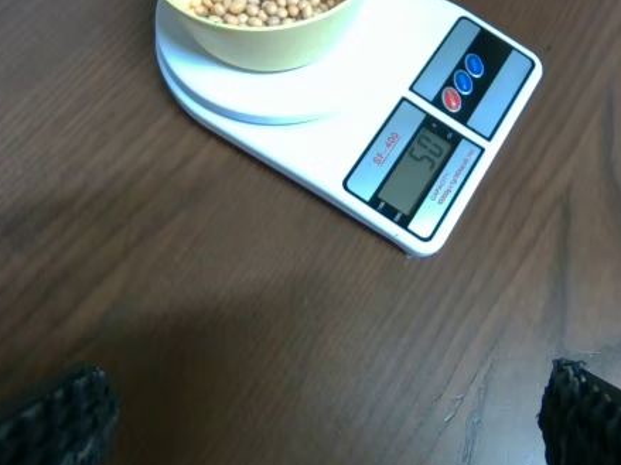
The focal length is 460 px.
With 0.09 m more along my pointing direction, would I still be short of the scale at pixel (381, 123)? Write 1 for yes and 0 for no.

1

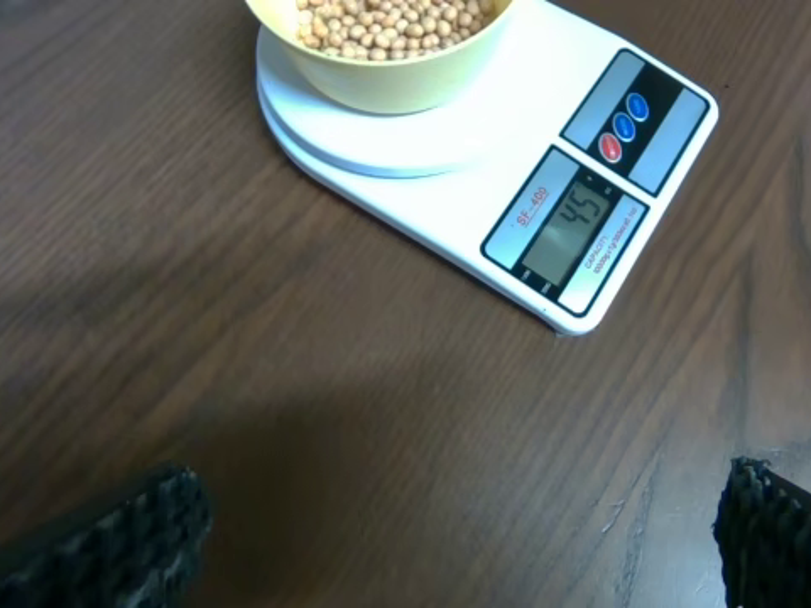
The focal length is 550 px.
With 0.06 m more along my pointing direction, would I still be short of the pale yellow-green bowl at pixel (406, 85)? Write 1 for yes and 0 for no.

1

